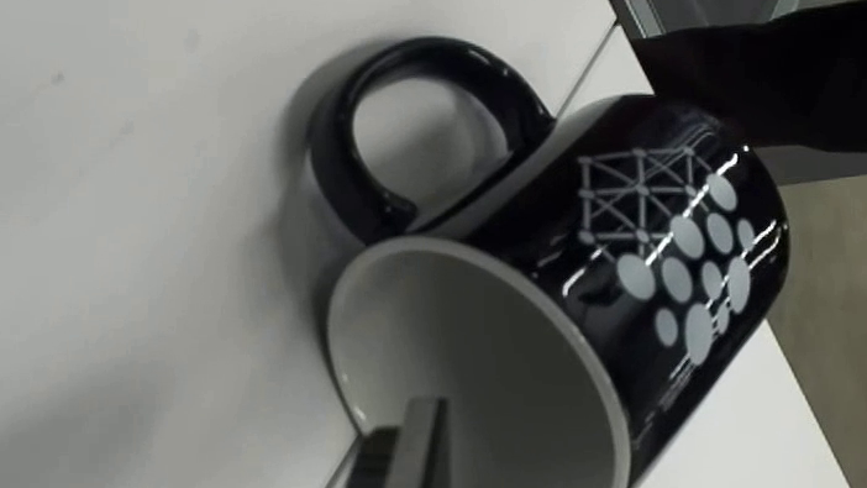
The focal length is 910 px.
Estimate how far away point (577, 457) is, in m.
0.194
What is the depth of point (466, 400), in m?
0.220
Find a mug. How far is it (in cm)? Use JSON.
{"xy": [558, 304], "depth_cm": 17.1}
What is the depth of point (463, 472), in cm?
22.4
